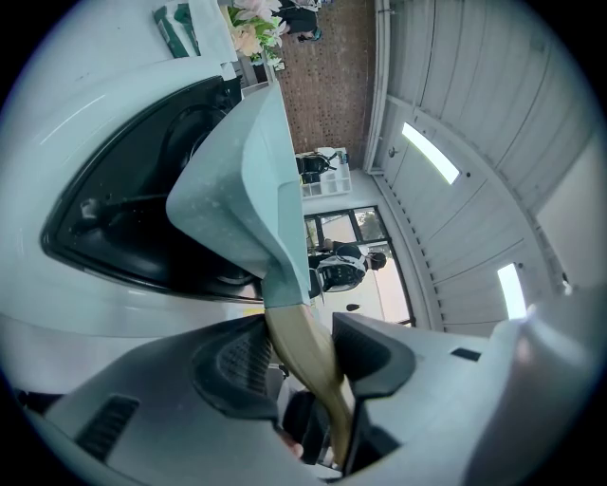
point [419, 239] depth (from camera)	2.294 m
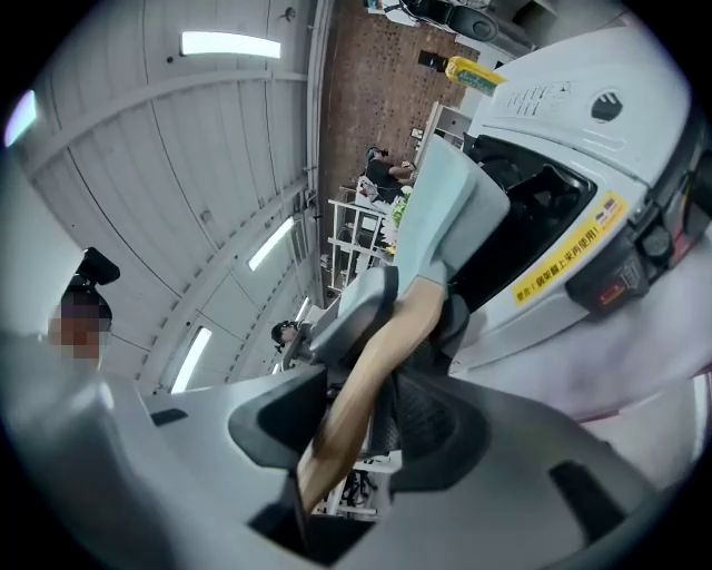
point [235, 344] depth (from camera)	2.652 m
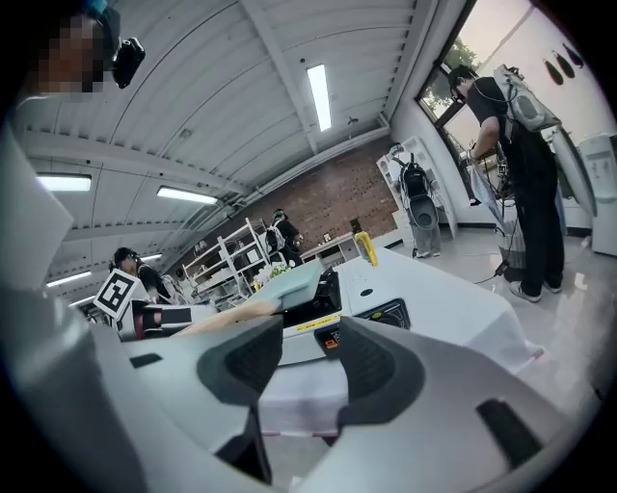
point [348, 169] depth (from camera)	3.151 m
